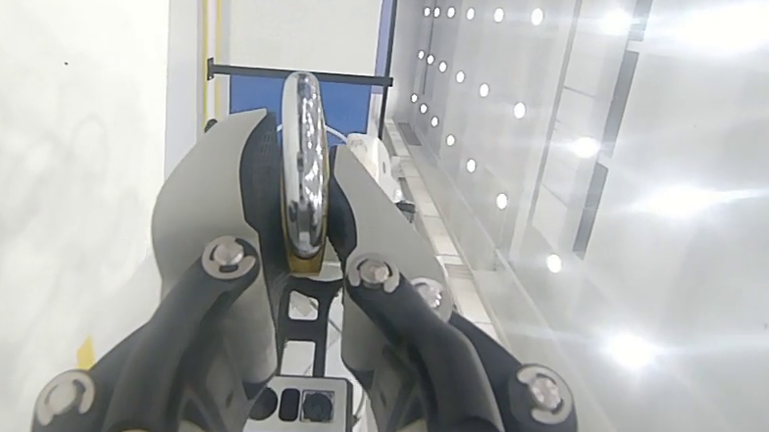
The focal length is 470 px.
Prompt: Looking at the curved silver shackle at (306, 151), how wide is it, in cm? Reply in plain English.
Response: To grasp the curved silver shackle at (306, 151), the gripper must open about 1.1 centimeters.

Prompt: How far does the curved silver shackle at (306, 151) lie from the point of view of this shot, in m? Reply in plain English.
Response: In camera coordinates, the curved silver shackle at (306, 151) has a depth of 0.107 meters.

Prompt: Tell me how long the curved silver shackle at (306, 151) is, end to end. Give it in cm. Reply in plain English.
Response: Along its longest axis, the curved silver shackle at (306, 151) measures 4.9 centimeters.

